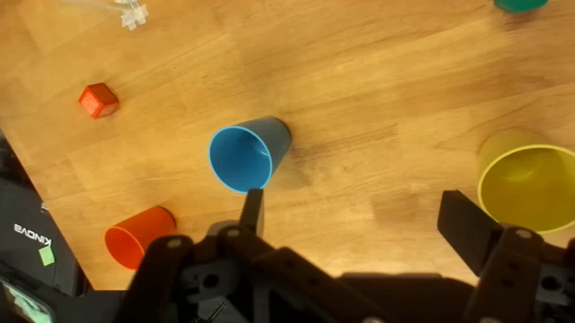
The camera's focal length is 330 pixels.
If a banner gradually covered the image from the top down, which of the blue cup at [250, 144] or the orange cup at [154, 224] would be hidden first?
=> the blue cup
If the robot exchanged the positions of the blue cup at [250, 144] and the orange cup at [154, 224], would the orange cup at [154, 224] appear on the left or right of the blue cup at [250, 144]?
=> right
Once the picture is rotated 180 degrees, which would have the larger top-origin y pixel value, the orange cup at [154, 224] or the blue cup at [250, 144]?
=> the blue cup
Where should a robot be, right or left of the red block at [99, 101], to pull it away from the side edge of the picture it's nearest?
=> right
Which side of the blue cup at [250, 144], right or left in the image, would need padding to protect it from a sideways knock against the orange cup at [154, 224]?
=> left
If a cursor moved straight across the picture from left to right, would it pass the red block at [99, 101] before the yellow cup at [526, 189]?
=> yes
